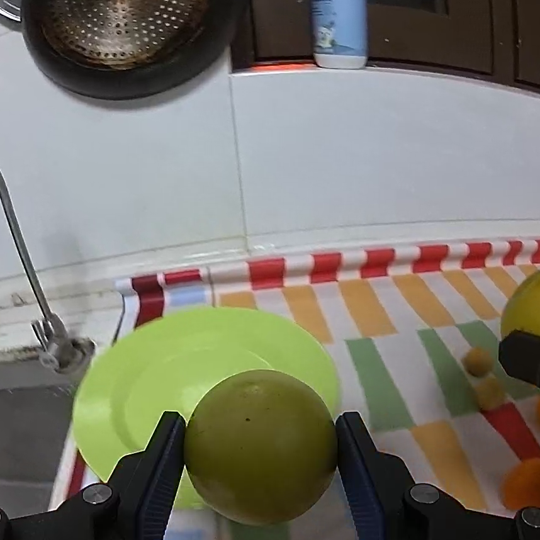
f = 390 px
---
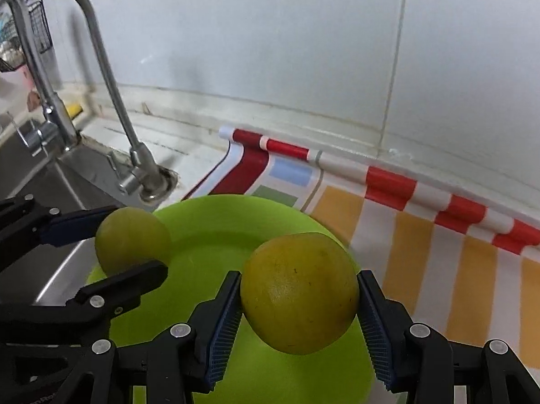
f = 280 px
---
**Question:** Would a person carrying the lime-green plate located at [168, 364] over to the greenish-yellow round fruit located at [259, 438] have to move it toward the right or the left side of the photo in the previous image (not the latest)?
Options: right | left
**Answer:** right

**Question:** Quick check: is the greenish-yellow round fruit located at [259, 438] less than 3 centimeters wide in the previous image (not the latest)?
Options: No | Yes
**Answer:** No

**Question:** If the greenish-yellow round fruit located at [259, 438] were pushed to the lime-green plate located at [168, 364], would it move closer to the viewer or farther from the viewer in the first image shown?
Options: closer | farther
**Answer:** farther

